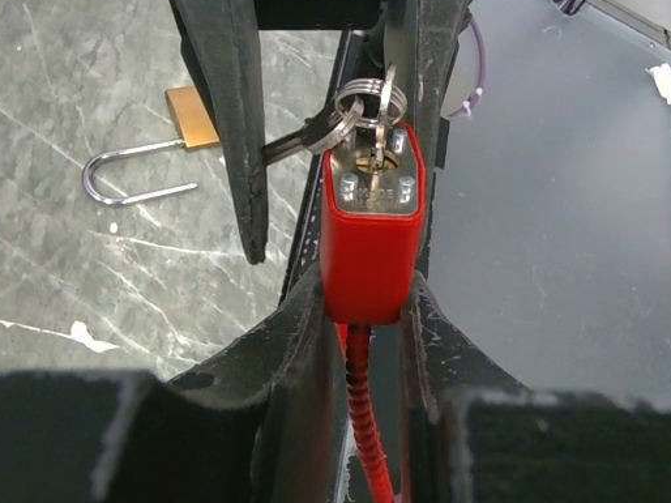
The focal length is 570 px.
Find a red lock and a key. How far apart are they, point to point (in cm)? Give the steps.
Red lock: pixel (372, 207), depth ≈ 10.0 cm
Key: pixel (327, 128), depth ≈ 10.8 cm
Difference in the image plane ≈ 1.8 cm
Depth difference = 10.8 - 10.0 = 0.8 cm
Straight-line distance = sqrt(difference in the image plane^2 + depth difference^2) = sqrt(1.8^2 + 0.8^2) = 2.0 cm
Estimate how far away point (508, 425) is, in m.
0.033
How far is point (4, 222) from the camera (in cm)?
38.9
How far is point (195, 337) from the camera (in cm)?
41.1
